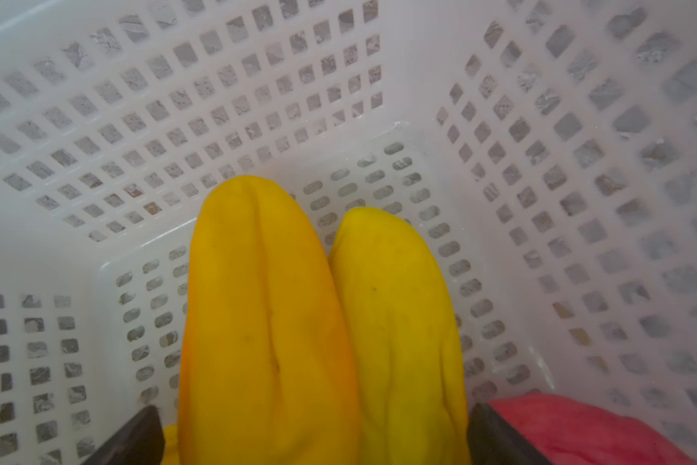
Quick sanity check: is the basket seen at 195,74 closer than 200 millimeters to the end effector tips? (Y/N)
Y

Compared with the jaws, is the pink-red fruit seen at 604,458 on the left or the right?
right

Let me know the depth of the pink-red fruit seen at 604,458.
about 85 millimeters

